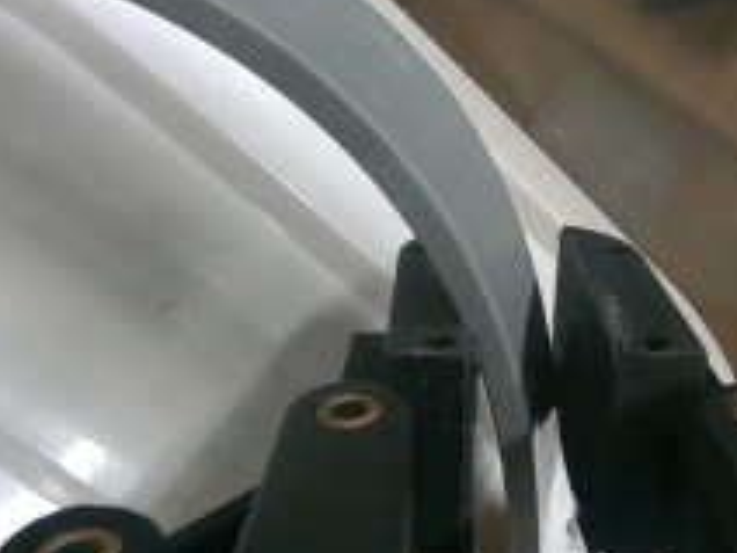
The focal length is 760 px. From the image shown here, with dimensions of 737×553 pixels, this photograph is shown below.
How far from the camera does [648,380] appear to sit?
0.247 ft

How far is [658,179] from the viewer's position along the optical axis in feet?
0.823

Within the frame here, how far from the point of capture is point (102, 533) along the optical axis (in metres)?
0.062

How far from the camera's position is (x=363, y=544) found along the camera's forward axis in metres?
0.057

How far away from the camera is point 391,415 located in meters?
0.072

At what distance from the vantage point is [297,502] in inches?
2.45

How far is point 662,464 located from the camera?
0.256 ft

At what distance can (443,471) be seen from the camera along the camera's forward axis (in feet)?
0.266

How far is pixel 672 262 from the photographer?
9.33 inches
